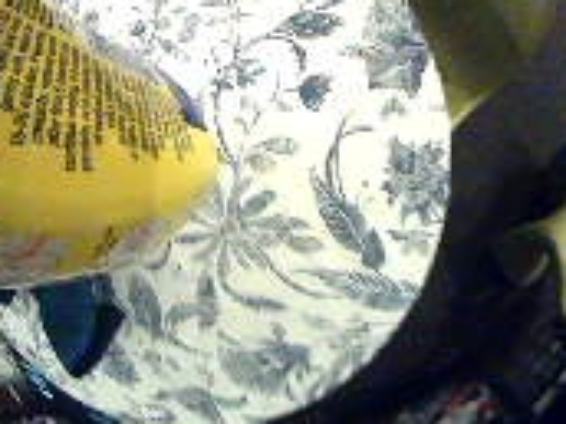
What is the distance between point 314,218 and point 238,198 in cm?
7.0

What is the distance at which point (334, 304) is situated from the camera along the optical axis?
24.4cm

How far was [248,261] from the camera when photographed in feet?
0.794

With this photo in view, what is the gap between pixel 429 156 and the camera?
221 millimetres

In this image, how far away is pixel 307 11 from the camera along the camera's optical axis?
20.4 centimetres

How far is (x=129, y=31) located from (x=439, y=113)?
37.3 cm

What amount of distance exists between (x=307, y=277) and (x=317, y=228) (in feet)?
0.151

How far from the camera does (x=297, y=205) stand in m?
0.233

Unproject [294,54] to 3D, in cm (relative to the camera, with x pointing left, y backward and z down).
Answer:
(-1.8, -21.2, -15.0)

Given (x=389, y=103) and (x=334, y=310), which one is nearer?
(x=389, y=103)

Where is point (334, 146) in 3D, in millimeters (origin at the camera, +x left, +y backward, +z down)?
(-47, -224, -56)

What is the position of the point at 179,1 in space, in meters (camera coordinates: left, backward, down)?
(0.119, -0.206, -0.246)

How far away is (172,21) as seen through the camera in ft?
0.690

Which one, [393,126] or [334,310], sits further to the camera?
[334,310]

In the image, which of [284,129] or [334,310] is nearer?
[284,129]

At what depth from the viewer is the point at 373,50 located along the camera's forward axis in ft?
0.684

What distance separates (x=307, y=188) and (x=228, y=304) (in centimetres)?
13.3

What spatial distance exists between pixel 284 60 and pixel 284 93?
0.115 ft

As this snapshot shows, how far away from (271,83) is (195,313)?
0.797 ft

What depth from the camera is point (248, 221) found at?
237 millimetres

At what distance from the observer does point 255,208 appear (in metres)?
0.235
